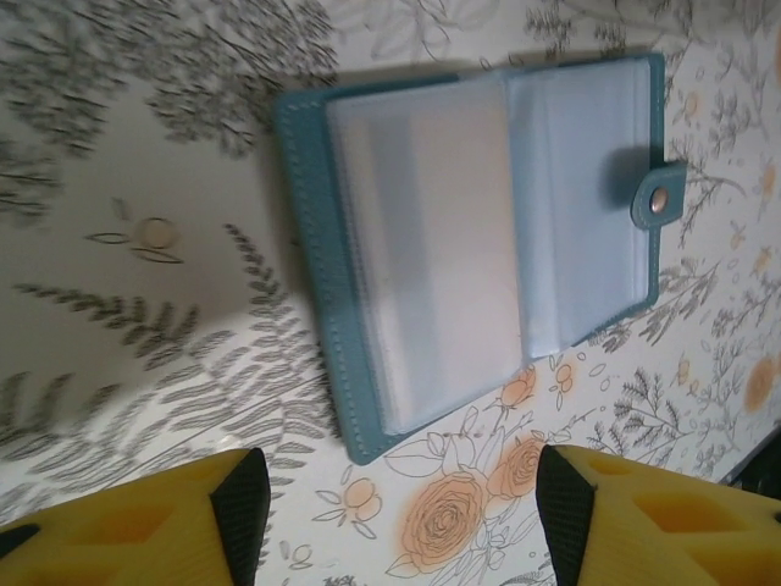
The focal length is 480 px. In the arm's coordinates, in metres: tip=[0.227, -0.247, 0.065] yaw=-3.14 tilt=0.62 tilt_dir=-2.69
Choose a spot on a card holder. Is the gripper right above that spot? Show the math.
Card holder: at (478, 222)
Spot straight below the gripper: (306, 386)
Offset right in the picture ≈ 0.053 m
Offset up in the picture ≈ 0.044 m
Picture right, in the arm's axes = (cos(yaw), sin(yaw)) = (cos(-3.14), sin(-3.14)) = (-1.000, -0.002)
Picture up, in the arm's axes = (-sin(yaw), cos(yaw)) = (0.002, -1.000)
Move = offset right × picture right + offset up × picture up = 0.053 × (-1.000, -0.002) + 0.044 × (0.002, -1.000) = (-0.053, -0.044) m
New position = tip + move = (0.227, -0.247) + (-0.053, -0.044) = (0.174, -0.291) m
Distance to move = √((-0.053)² + (-0.044)²) = 0.069 m
Lined up (within 0.02 m)? 0.069 ≥ 0.02, so no
